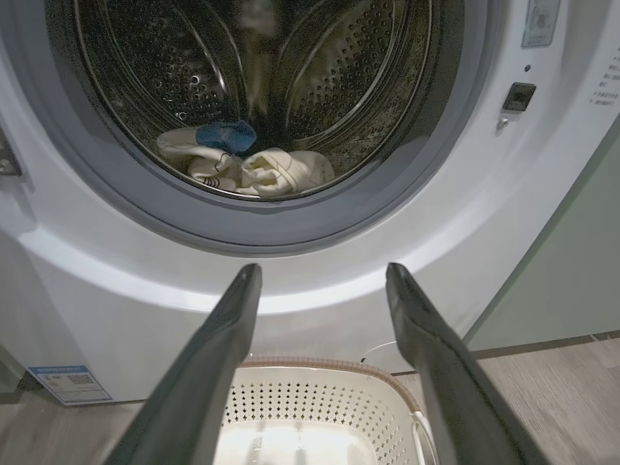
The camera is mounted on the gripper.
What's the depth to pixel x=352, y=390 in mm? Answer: 440
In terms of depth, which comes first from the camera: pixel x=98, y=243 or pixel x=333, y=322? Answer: pixel x=98, y=243
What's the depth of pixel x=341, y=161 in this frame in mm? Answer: 388
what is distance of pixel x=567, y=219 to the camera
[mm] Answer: 333
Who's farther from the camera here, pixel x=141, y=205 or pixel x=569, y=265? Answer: pixel x=569, y=265
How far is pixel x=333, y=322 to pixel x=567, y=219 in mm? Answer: 292
